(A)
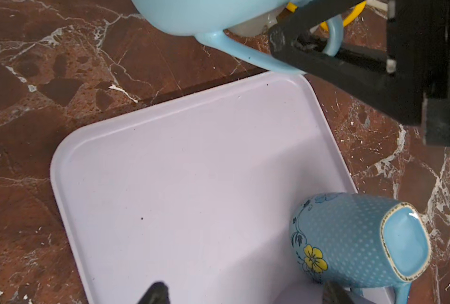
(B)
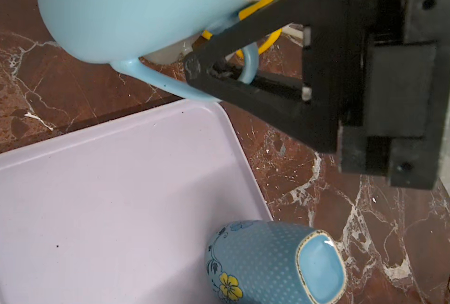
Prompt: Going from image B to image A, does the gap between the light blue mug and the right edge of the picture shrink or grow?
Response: shrink

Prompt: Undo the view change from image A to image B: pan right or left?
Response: left

